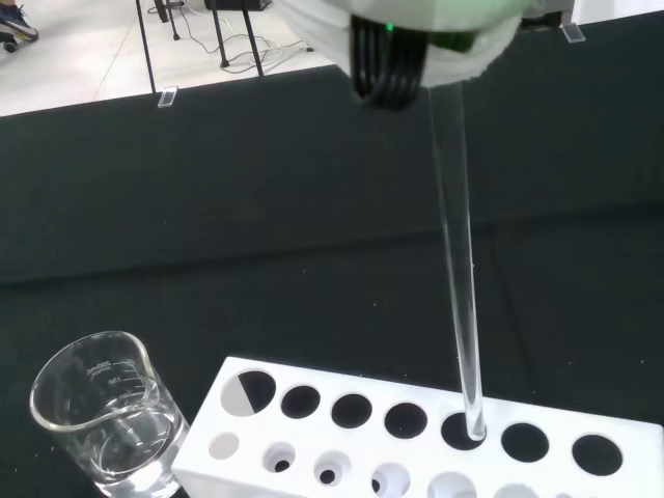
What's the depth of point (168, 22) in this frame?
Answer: Its depth is about 287.2 centimeters.
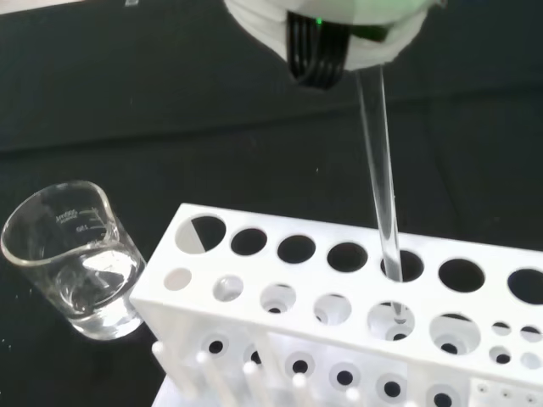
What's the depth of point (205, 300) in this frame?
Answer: Its depth is about 27.3 centimeters.
